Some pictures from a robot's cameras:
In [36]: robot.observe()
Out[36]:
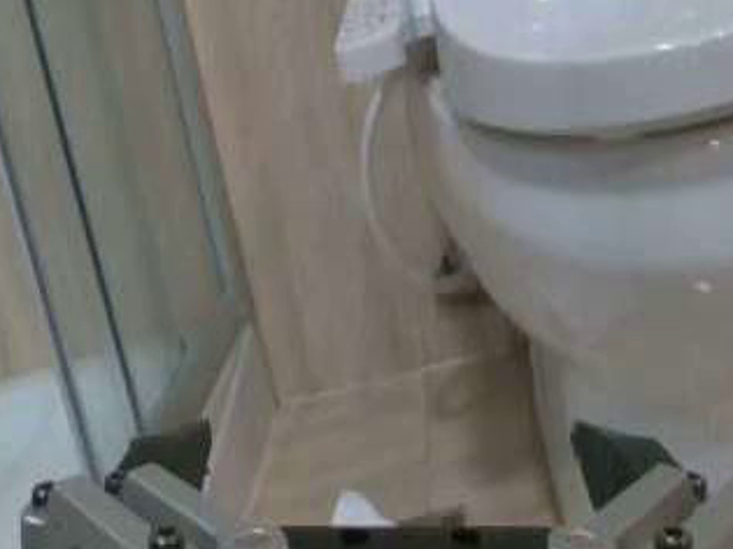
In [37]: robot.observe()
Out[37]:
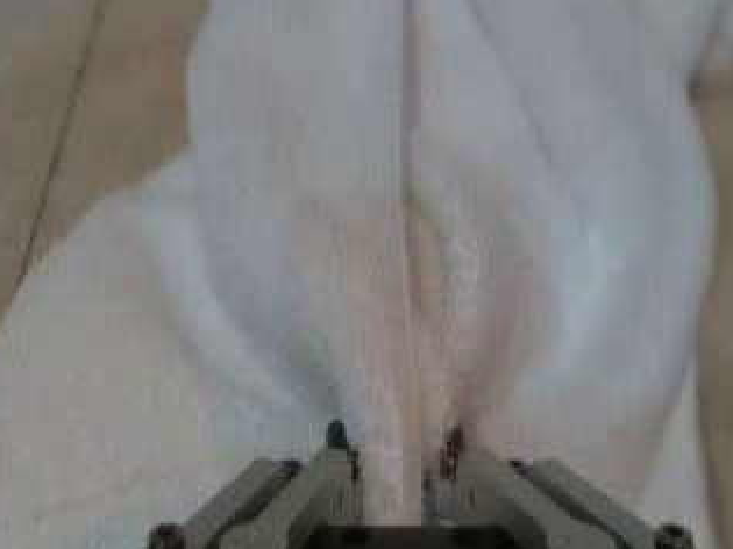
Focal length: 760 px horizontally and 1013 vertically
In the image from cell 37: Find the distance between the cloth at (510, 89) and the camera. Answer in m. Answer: About 0.25 m
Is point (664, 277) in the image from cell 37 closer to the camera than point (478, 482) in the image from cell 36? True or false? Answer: True
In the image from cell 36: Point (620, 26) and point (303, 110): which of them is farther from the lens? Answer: Point (303, 110)
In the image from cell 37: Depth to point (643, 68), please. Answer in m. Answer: About 0.25 m
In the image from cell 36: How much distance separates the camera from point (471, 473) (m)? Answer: About 1.07 m
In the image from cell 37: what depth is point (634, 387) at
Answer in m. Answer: About 0.22 m
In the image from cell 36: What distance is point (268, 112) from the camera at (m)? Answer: About 1.23 m
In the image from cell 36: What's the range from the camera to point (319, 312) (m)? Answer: About 1.31 m
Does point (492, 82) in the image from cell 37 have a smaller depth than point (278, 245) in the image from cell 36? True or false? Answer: True
